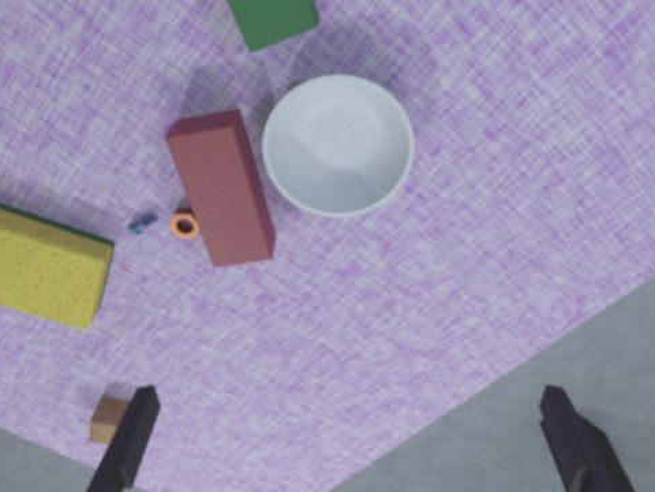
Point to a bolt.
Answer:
(142,224)

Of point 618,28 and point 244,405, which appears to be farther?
point 244,405

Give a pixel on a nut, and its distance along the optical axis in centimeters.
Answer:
(180,227), 36.8 centimeters

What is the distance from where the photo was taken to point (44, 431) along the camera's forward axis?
50.6 centimetres

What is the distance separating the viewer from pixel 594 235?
0.371 metres

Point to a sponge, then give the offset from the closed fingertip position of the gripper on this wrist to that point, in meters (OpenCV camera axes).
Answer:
(17, 258), offset (-0.220, -0.028, 0.230)

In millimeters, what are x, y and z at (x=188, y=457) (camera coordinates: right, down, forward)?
(-140, 213, 525)

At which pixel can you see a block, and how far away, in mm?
(273, 21), 269 mm

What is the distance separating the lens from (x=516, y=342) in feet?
1.412

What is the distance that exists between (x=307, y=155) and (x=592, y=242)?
0.217 m

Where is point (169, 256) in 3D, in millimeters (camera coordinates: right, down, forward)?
(-118, 8, 388)

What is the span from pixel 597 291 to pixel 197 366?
334 millimetres

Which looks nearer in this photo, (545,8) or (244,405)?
(545,8)

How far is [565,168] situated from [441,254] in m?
0.102

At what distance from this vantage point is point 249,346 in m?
0.438

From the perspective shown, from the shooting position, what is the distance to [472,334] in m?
0.426

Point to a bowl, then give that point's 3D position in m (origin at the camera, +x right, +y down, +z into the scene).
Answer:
[339, 145], at (0.008, -0.064, 0.333)

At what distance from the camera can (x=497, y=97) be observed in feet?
1.042

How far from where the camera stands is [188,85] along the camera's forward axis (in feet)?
1.041

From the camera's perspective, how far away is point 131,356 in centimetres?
44.7

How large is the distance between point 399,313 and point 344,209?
119 millimetres
